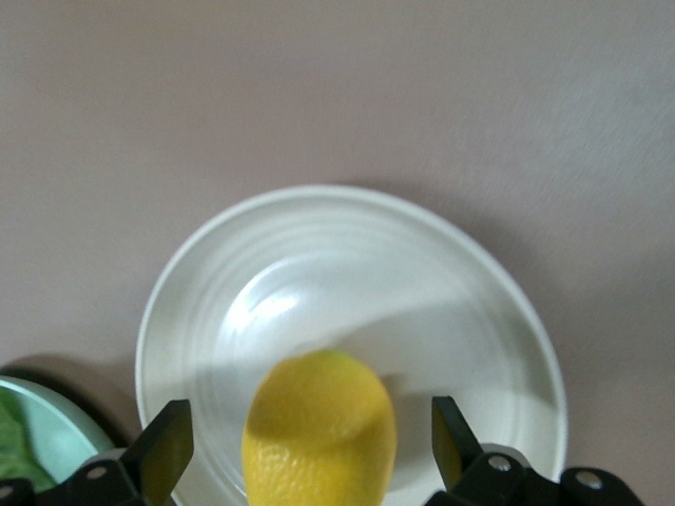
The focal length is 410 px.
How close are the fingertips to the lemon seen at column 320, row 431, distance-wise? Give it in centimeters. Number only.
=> 1.3
